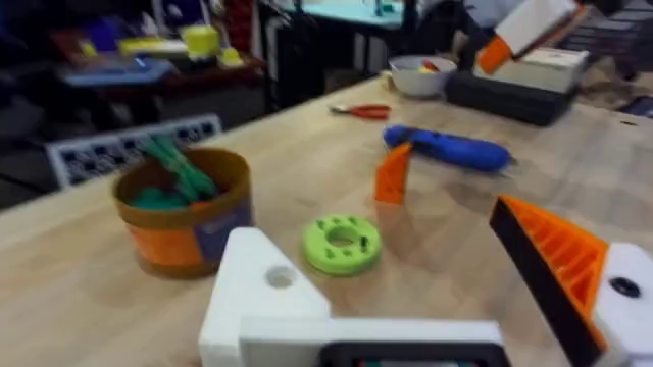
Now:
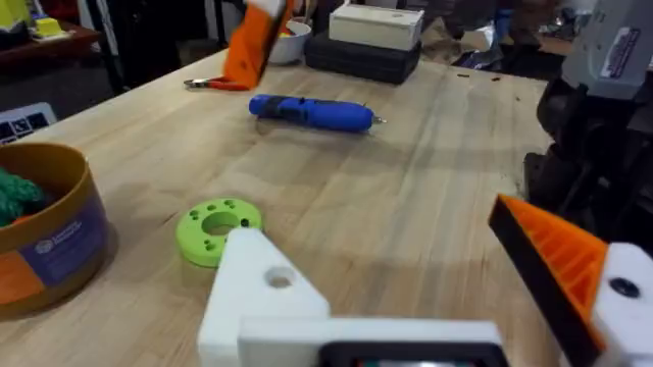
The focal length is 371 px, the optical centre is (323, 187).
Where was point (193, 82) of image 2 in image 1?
[336, 108]
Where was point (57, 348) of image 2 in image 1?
[204, 310]
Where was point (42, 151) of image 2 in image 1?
[220, 155]
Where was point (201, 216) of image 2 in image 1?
[326, 227]
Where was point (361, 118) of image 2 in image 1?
[495, 158]
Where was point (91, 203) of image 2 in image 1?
[247, 200]
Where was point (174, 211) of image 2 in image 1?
[305, 219]
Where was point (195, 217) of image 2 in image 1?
[321, 227]
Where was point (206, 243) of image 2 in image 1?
[327, 251]
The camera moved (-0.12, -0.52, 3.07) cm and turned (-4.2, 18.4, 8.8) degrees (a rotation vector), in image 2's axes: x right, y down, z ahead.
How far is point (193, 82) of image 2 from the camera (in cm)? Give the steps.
In image 1: (336, 108)
Lens distortion: small
With the camera's turn undone = (336, 108) rotated by (4.2, -18.4, -8.8) degrees = (198, 83)
Parallax in x = 198 - 193 = 5 px, too small to triangulate
Depth by eye ≈ 73.3 cm
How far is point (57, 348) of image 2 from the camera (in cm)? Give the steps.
In image 1: (204, 310)
Lens distortion: small
With the camera's turn undone = (204, 310) rotated by (4.2, -18.4, -8.8) degrees = (81, 327)
Parallax in x = 81 - 57 = 24 px
Pixels from centre = 81 - 323 = -242 px
Depth = (focal length * move right - pixels from centre * move ahead) / parallax = (371 * (-0.12) - (-242) * 3.07) / 24 = (-44.52 - (-742.94)) / 24 = 698.42 / 24 = 29.1 cm
